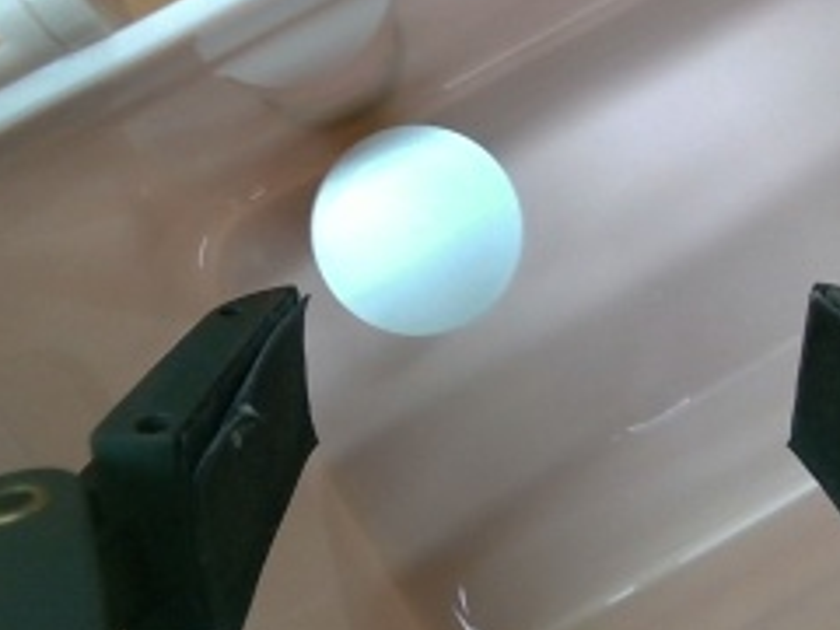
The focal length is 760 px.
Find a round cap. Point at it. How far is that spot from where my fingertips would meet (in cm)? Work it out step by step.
Where the fingertips would meet: at (544, 337), depth: about 11.4 cm
Round cap: at (418, 229), depth: about 14.2 cm
Ahead = object depth - fingertip depth = 14.2 - 11.4 = 2.8 cm
Right of the fingertips: about -2.1 cm
Down from the fingertips: about -1.8 cm
Total distance = sqrt(ahead^2 + right^2 + down^2) = sqrt(2.8^2 + (-2.1)^2 + (-1.8)^2) = 3.9 cm
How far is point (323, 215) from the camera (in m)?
0.141
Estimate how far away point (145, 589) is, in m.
0.069
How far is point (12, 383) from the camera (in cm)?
10.0
